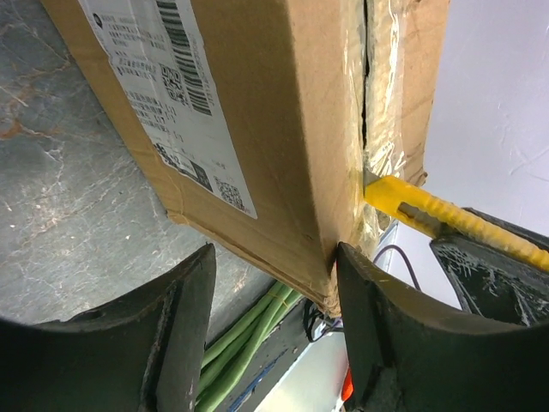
> In OpenGL-style texture coordinates with v = 0 at the bottom of the image, which has the smaller v, the yellow cutter handle at (x=386, y=193) or the white label at (x=149, y=38)?
the yellow cutter handle
> To get the yellow cutter handle at (x=386, y=193) more centred, should the arm rotate the camera a bit left?
no
> Which word wrongly describes where the white label at (x=149, y=38) is relative to the yellow cutter handle at (x=386, y=193), left or right?
right
